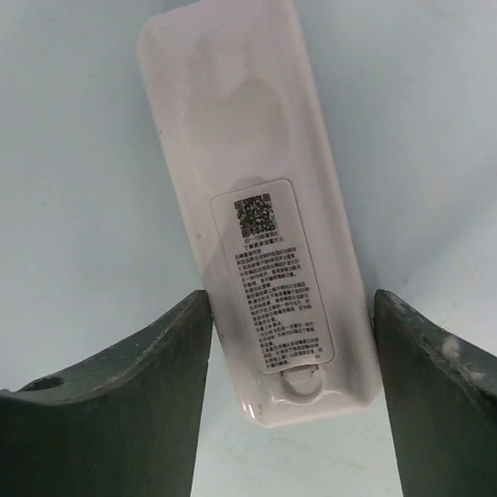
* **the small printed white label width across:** 2.3 centimeters
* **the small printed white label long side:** 5.5 centimeters
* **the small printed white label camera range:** 12.8 centimeters
